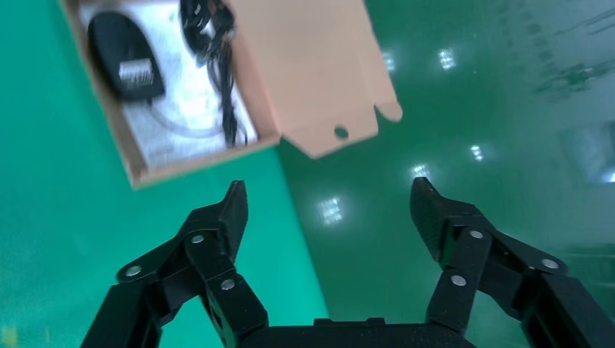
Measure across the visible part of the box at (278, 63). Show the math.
Physical span ~ 39.9 cm
Opposite edges: (95, 94), (379, 47)
Span in pixels = sqrt((379 - 95)**2 + (94 - 47)**2) = 288 px
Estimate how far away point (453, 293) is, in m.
0.081
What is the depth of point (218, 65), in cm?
41.4
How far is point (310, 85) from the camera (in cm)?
42.7
